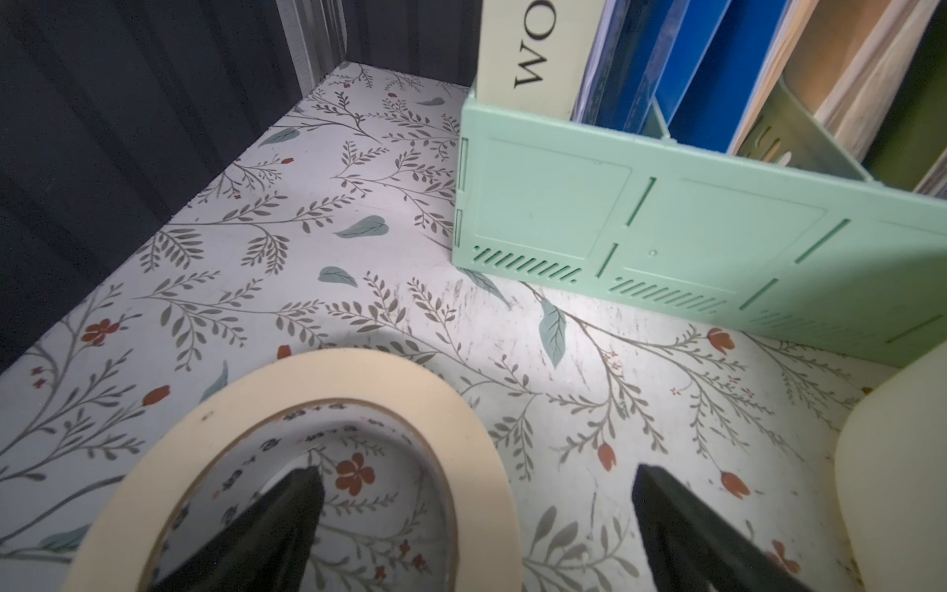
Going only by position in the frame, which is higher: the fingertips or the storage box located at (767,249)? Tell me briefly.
The storage box located at (767,249) is higher in the frame.

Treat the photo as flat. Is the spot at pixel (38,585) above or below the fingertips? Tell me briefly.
The spot at pixel (38,585) appears below the fingertips in the photo.

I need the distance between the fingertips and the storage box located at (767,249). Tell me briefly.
Approximately 16.1 cm.

